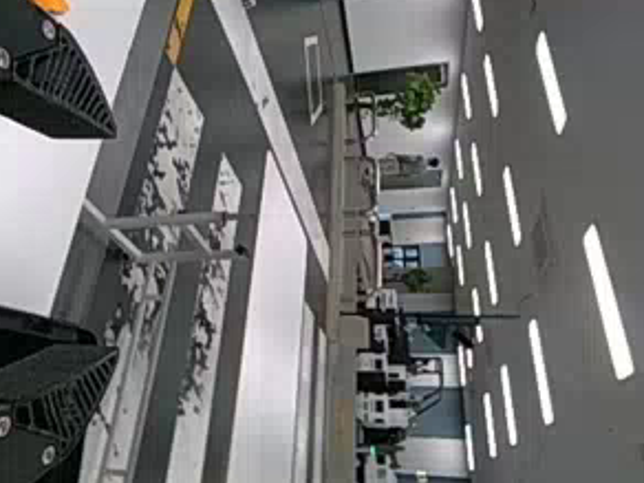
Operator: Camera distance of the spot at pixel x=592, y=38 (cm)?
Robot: approx. 417.2 cm
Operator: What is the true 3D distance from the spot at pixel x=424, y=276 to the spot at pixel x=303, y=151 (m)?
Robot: approx. 6.600 m
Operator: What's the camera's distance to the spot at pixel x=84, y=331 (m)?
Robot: approx. 0.352 m
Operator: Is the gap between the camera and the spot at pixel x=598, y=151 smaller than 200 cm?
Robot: no
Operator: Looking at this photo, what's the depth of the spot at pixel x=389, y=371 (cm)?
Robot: approx. 927.5 cm
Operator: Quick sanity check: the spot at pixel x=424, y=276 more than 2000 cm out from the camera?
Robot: no
